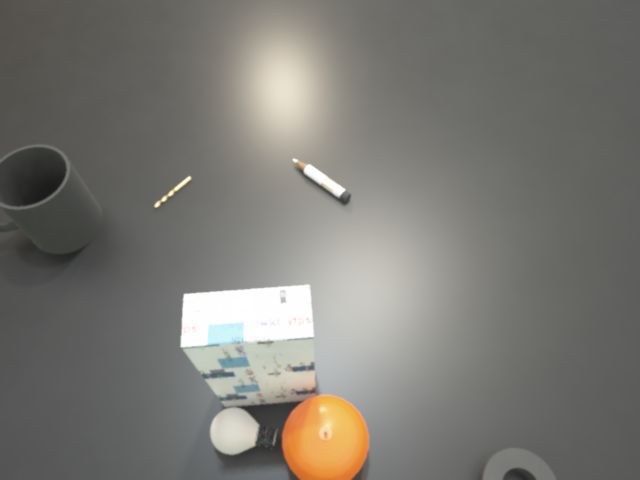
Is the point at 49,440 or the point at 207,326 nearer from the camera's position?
the point at 207,326

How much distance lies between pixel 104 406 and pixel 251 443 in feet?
0.492

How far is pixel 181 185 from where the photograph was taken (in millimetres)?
612

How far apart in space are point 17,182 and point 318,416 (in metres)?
0.398

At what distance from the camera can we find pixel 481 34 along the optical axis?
29.36 inches

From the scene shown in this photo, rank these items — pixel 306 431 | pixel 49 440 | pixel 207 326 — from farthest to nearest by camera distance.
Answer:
pixel 49 440 > pixel 306 431 > pixel 207 326

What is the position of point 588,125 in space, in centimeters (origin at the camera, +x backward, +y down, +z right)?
(-66.1, -14.5, 33.9)

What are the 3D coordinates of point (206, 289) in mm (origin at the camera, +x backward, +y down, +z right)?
(-550, 52, -119)

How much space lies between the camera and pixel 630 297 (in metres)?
0.544

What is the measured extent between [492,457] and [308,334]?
0.229 m

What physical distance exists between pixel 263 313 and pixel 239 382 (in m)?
0.102

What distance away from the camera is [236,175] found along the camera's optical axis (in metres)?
0.624

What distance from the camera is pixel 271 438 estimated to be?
17.76 inches

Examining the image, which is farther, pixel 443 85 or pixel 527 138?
pixel 443 85

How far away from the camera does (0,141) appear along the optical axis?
25.61 inches

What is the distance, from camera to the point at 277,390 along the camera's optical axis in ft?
1.481

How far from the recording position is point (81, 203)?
1.779ft
